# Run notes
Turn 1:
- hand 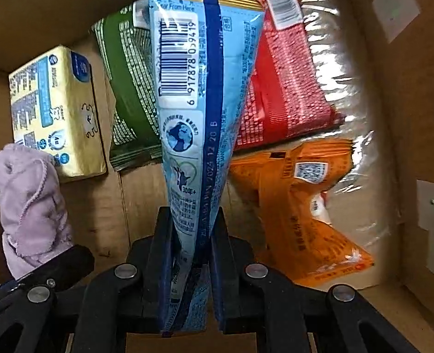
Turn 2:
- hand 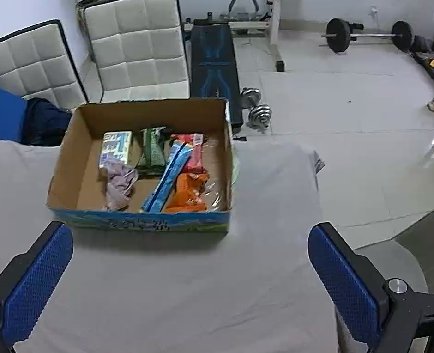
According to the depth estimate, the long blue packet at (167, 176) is 54.2 cm from the camera.
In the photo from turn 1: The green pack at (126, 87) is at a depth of 15.1 cm.
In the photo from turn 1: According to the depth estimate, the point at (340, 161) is 13.7 cm from the camera.
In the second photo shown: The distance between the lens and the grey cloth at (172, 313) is 45.3 cm.
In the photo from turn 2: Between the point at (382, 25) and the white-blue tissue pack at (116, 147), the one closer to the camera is the white-blue tissue pack at (116, 147).
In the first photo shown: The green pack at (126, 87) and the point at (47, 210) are 8.4 cm apart.
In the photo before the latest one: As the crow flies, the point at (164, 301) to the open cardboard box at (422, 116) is 14.6 cm.
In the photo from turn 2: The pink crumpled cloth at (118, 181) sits 52.3 cm from the camera.
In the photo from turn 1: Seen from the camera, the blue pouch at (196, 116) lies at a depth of 7.2 cm.
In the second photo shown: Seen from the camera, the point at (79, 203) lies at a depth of 55.5 cm.
